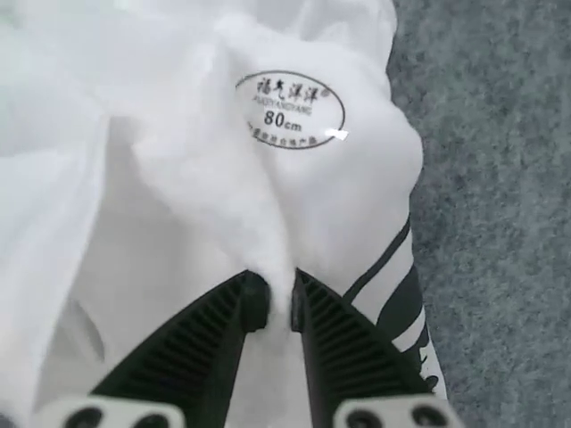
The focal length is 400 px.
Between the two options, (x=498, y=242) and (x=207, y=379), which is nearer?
(x=207, y=379)

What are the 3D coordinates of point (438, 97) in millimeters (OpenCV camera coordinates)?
(54, -44, 151)

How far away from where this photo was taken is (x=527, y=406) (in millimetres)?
203

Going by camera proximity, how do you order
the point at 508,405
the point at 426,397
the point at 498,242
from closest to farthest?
the point at 426,397
the point at 498,242
the point at 508,405

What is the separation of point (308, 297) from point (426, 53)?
97 millimetres

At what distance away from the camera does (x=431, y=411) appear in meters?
0.073

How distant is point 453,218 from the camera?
165mm

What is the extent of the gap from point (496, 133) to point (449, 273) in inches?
2.36

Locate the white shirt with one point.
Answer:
[224, 168]

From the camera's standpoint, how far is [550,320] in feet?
0.631

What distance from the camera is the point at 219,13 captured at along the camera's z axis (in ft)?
0.385

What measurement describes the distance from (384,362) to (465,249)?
0.097 meters

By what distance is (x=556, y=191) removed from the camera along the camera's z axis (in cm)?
17.5

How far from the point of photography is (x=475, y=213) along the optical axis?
0.548 ft

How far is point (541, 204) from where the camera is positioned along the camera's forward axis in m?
0.175

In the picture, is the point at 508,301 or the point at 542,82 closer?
the point at 542,82

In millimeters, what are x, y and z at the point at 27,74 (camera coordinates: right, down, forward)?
(-73, -38, 110)

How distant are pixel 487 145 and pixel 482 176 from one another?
12mm
